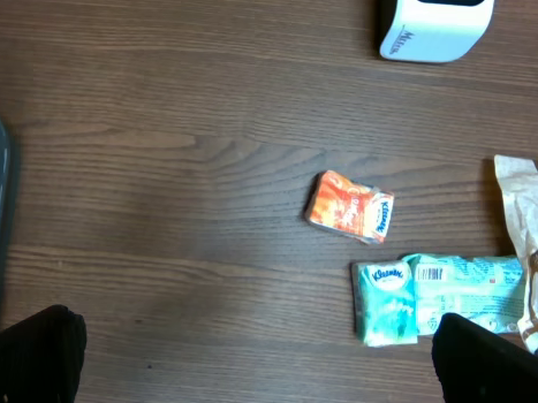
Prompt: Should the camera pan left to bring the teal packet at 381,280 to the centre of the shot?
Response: No.

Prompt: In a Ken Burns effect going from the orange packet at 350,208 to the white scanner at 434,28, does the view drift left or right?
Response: Right.

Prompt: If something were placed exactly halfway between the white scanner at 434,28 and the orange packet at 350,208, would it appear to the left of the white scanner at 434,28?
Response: Yes.

